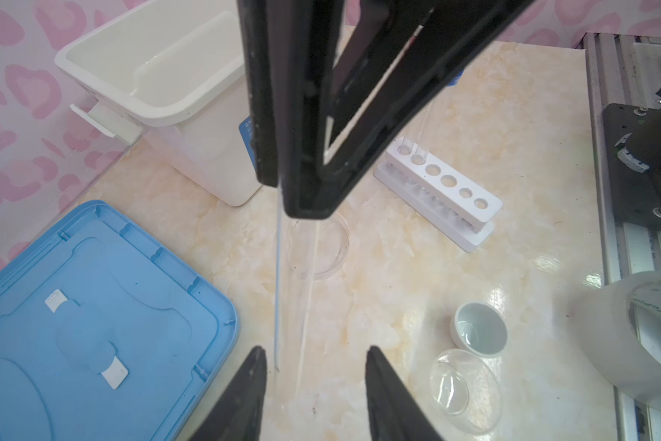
In the image, the sideways direction away from the petri dish at 464,387 for the gripper is left.
The correct sideways move for the gripper to line up with the white bin at 158,64 is to the left.
The vertical direction in the image that takes the gripper toward the petri dish at 464,387 is down.
